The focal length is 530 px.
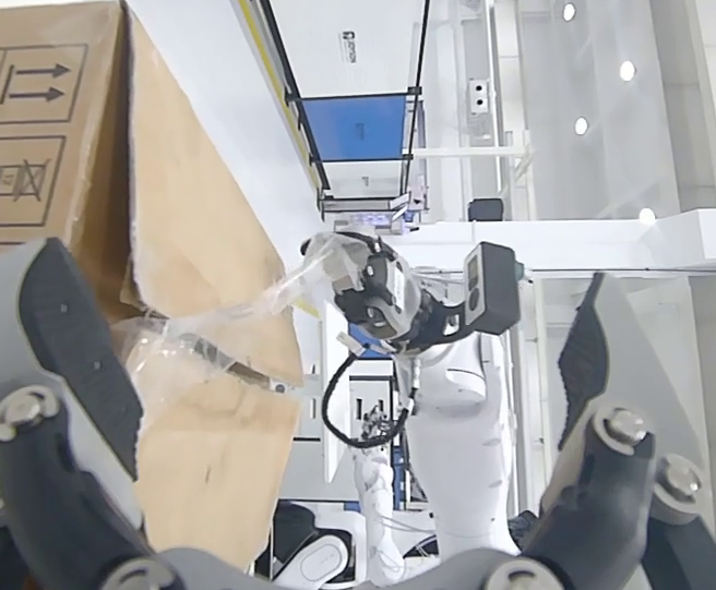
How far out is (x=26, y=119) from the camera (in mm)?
175

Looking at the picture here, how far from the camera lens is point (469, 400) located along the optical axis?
530 millimetres

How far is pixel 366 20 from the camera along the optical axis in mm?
3344

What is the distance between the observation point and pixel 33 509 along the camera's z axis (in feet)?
0.222

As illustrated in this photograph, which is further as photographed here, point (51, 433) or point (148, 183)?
point (148, 183)

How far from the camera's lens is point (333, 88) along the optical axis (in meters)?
4.212

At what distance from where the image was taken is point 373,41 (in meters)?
3.578

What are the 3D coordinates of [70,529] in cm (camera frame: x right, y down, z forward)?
(-3.8, 3.1, 6.8)

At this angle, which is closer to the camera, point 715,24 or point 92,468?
point 92,468

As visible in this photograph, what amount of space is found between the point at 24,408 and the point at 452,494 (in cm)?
52.8

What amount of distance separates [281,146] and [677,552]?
4.432m

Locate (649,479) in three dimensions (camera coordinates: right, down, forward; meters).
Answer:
(0.041, 0.026, 0.075)

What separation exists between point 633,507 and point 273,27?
387.9cm

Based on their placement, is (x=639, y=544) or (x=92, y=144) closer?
(x=639, y=544)

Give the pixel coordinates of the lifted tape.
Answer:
[235, 313]

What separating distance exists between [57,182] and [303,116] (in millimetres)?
4805

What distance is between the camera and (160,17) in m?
1.924

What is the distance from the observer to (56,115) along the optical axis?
0.174m
